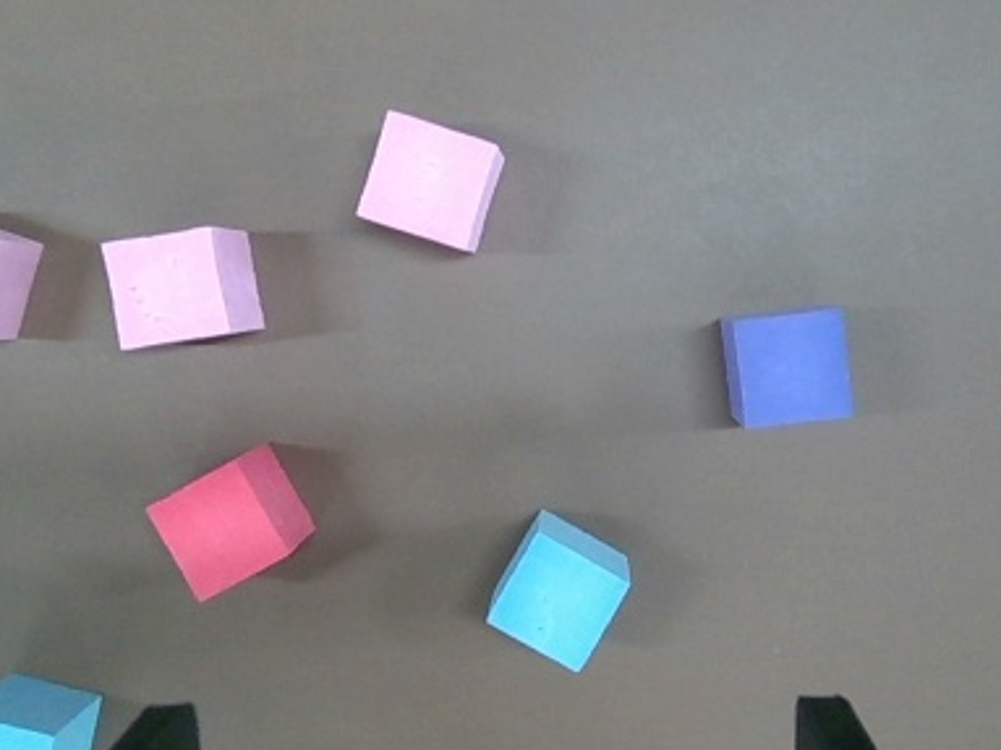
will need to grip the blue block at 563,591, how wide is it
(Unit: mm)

My estimate is 64 mm.

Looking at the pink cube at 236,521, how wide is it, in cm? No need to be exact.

I'd estimate 8 cm.

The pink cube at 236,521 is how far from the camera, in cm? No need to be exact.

The depth is 56 cm.

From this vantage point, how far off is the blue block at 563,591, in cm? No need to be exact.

The camera is 56 cm from the blue block at 563,591.

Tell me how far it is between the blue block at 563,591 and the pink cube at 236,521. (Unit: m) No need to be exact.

Looks like 0.19 m.

